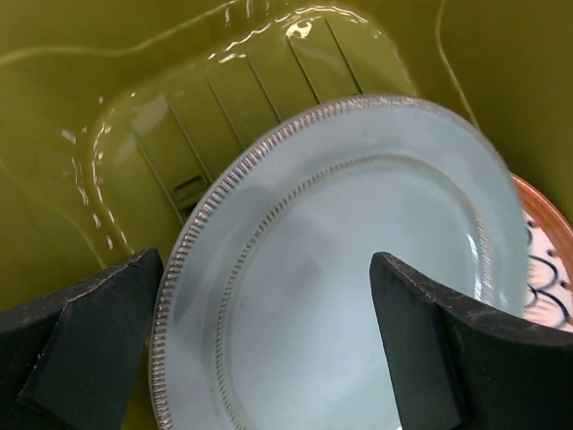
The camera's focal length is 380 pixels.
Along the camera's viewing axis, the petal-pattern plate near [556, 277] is 21.7 centimeters out.
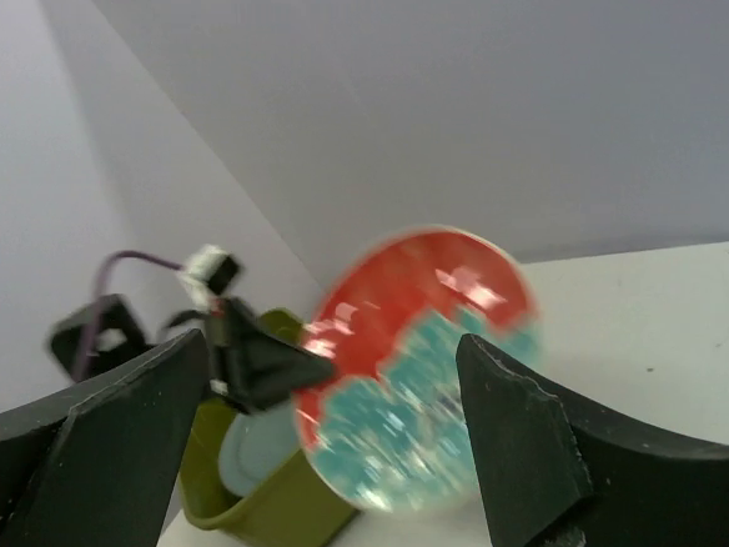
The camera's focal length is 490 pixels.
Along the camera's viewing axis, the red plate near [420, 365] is 36.2 centimeters out.
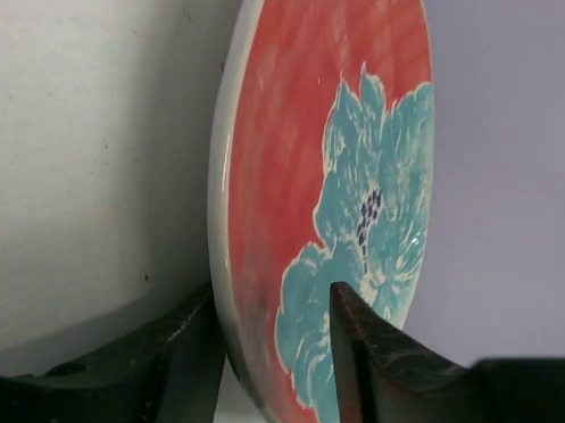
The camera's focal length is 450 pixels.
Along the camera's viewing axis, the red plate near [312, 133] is 17.8 centimeters out.
